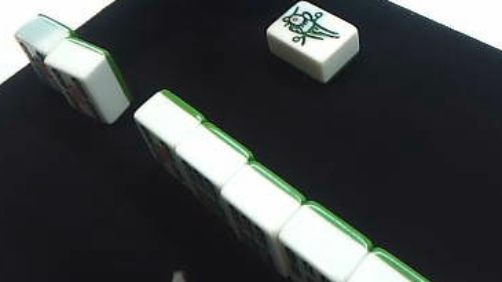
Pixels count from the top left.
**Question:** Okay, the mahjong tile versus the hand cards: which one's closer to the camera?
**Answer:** Should be the hand cards.

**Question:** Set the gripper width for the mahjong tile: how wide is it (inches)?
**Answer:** 1.9 inches wide.

